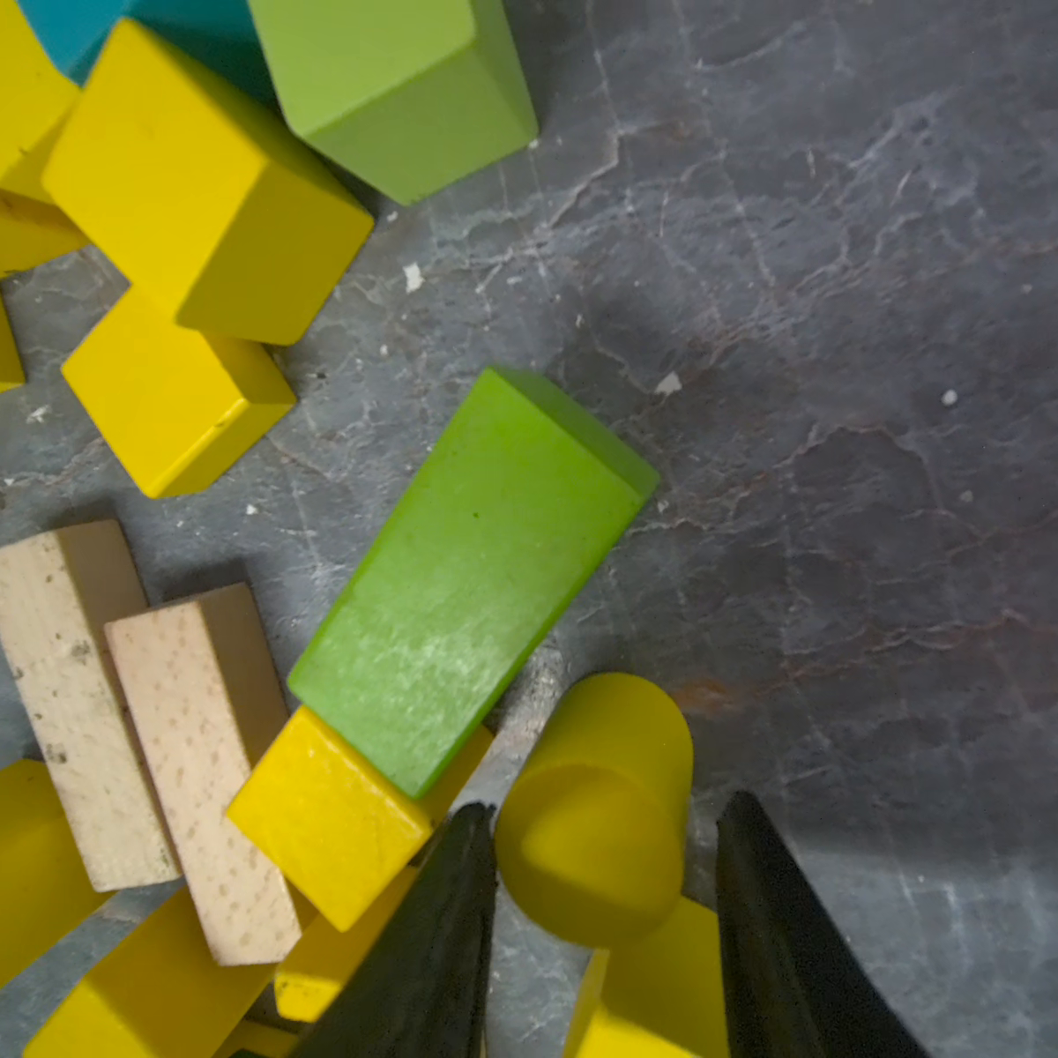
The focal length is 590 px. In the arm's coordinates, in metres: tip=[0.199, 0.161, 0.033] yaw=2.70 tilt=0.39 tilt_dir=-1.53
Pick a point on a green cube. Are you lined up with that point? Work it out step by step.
Green cube: at (522, 501)
Where the gripper would land: (628, 760)
Error right in the image ≈ -0.012 m
Error up in the image ≈ 0.053 m
Image right, in the arm's axes = (cos(yaw), sin(yaw)) = (cos(2.70), sin(2.70)) = (-0.904, 0.427)
Image up, in the arm's axes = (-sin(yaw), cos(yaw)) = (-0.427, -0.904)
Move = error right × image right + error up × image up = -0.012 × (-0.904, 0.427) + 0.053 × (-0.427, -0.904) = (-0.012, -0.053) m
Goal = tip + move = (0.199, 0.161) + (-0.012, -0.053) = (0.187, 0.108) m
Distance to move = √((-0.012)² + (-0.053)²) = 0.054 m
Lined up (within 0.02 m)? 0.054 ≥ 0.02, so no
